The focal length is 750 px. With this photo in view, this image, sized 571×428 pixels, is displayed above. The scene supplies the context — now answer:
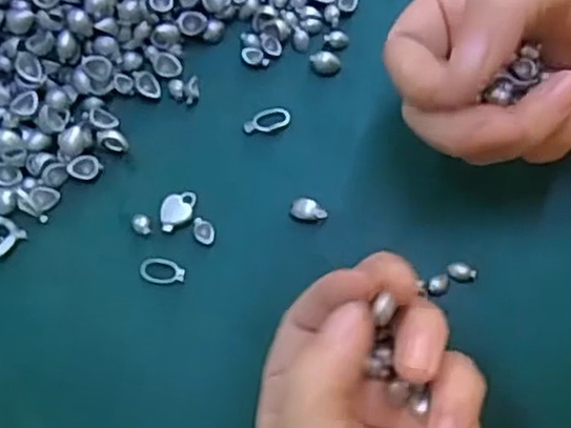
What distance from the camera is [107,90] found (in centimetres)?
32.8

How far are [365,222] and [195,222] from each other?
7.1 centimetres

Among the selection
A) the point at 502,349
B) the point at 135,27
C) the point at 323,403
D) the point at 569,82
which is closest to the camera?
the point at 323,403

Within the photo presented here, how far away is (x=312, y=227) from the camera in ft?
1.024

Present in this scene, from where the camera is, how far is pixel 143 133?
12.83 inches

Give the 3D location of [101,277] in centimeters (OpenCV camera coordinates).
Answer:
(-7.4, 2.6, 30.8)

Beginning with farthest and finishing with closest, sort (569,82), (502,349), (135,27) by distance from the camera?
1. (135,27)
2. (502,349)
3. (569,82)

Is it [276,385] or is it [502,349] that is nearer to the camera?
[276,385]

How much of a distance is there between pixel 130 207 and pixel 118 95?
0.169 ft

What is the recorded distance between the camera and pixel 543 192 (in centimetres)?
31.3

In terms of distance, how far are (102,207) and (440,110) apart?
0.147 m

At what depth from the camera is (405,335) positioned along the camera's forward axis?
0.232 metres

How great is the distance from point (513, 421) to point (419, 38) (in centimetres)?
15.1

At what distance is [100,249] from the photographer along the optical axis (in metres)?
0.311

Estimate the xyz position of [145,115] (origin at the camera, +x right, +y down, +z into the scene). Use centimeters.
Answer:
(-6.0, -4.3, 32.8)

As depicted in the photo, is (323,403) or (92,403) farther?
(92,403)

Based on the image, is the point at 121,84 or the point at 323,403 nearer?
the point at 323,403

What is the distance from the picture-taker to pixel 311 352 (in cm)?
21.8

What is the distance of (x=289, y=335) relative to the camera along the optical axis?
0.824 ft

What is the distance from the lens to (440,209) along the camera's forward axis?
0.314 meters

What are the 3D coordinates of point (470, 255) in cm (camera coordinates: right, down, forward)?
(7.6, 1.7, 30.6)

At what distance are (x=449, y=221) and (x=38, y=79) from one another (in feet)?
0.595

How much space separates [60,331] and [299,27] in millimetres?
163
